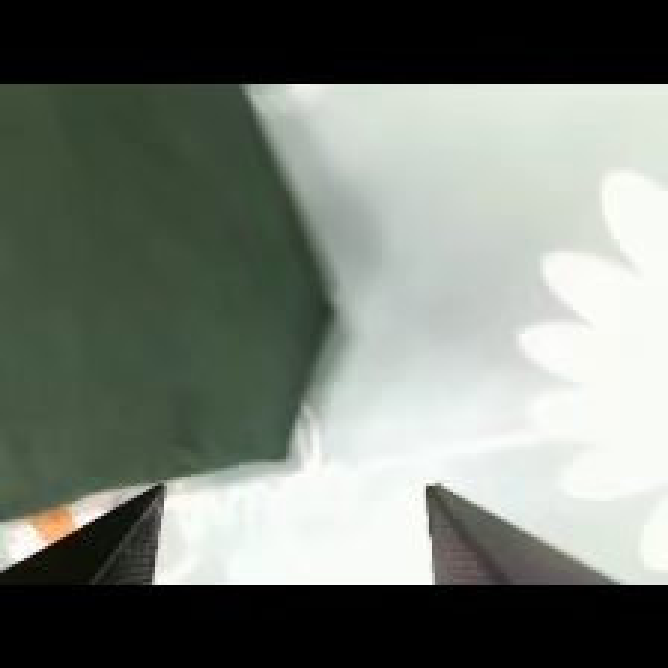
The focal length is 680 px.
Operator: Does the spot at pixel (618, 284) or the spot at pixel (237, 117) sit farther from the camera? Return JSON.
Robot: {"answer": "spot at pixel (237, 117)"}
Operator: For the spot at pixel (568, 532) and the spot at pixel (287, 517), which is farther from the camera? Return JSON.
Robot: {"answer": "spot at pixel (287, 517)"}
Operator: Find the difference in distance from the camera, the spot at pixel (105, 260) versus the spot at pixel (237, 159). (Unit: centimeters) A rough figure will do. Return JSON.
Robot: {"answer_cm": 4}
Operator: In three-dimensional space, how far apart are the spot at pixel (237, 117) and the spot at pixel (287, 517) (centimeters)? A rough figure will do. Return JSON.
Robot: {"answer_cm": 15}
Operator: The spot at pixel (25, 225) is how far from the camera (centimeters)? A rough figure will do. Return JSON.
Robot: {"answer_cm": 26}
Operator: The spot at pixel (618, 284) from the spot at pixel (237, 159), distance (centimeters)? A rough figure will do. Return JSON.
Robot: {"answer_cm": 11}
